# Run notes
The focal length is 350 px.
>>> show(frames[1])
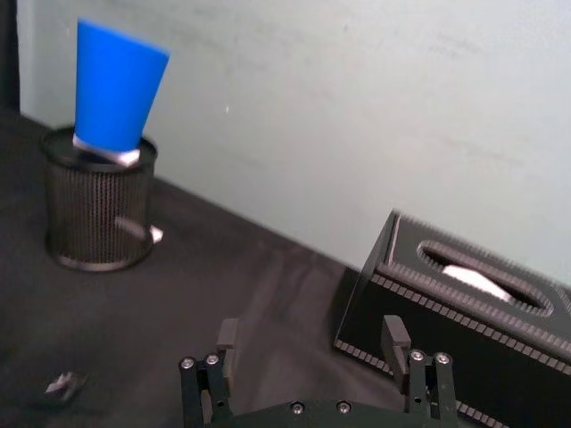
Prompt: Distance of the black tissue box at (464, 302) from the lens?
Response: 251 millimeters

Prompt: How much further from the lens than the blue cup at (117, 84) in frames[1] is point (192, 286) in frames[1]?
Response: 75 millimeters

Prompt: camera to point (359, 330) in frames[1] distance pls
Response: 286 millimeters

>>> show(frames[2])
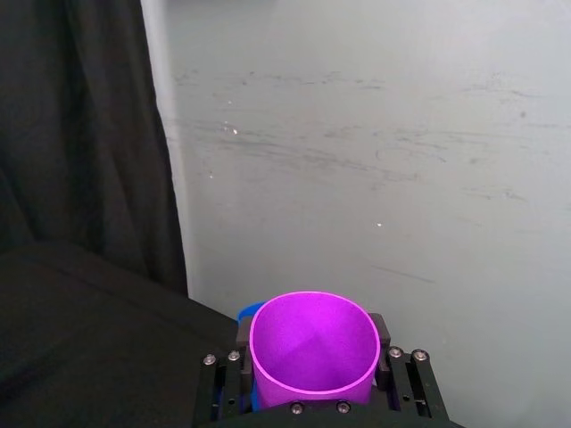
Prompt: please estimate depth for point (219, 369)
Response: 137 millimeters

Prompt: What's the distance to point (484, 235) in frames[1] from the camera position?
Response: 662 millimeters

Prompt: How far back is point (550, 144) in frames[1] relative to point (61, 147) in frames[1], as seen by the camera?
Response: 317 millimeters

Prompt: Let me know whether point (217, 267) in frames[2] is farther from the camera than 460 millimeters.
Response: yes

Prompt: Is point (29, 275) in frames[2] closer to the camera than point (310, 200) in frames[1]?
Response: yes

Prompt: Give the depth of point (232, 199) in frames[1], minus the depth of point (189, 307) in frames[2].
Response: 293 millimeters

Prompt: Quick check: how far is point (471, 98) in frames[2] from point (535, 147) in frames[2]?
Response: 107 millimeters

